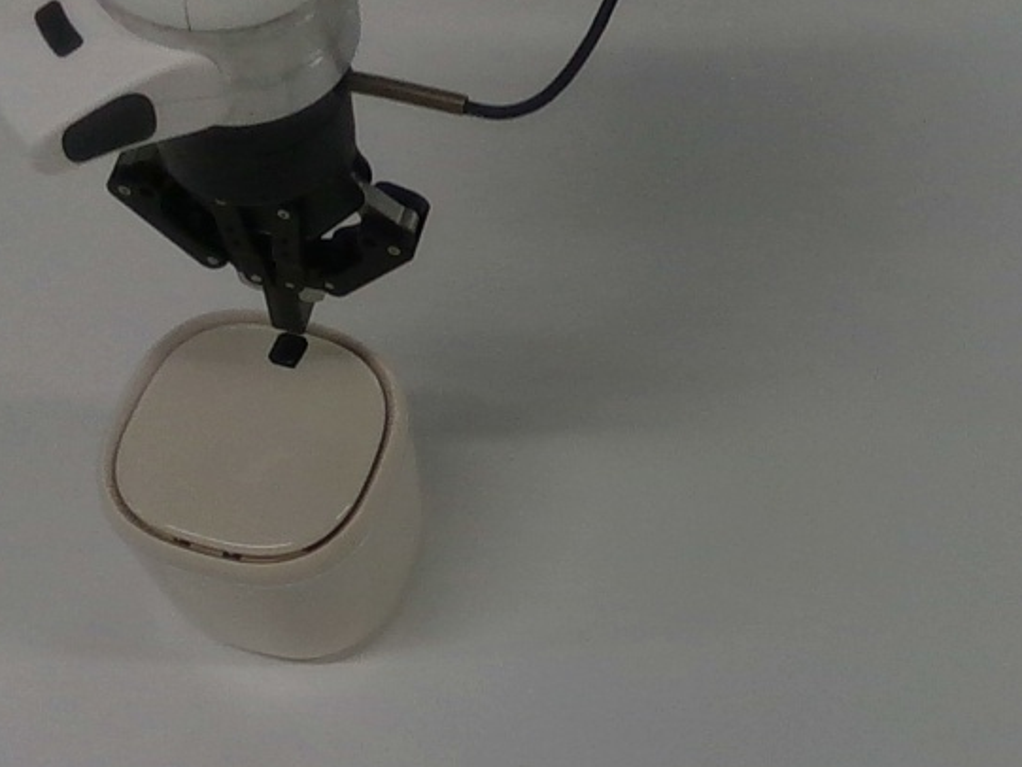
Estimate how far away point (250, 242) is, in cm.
68.1
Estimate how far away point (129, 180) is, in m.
0.666
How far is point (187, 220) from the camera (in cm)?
68.8
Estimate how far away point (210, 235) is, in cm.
70.2
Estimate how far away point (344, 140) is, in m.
0.626
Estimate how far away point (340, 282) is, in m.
0.698
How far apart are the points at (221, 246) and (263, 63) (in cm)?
16.7
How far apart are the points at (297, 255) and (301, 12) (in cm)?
15.6
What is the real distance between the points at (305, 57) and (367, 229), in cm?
12.2
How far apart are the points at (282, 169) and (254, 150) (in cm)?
1.5
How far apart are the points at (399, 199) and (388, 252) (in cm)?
2.2
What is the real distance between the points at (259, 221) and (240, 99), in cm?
12.0
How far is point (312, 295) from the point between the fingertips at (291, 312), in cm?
2.9
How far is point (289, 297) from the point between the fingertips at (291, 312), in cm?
3.3
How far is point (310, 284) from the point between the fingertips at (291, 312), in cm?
4.0
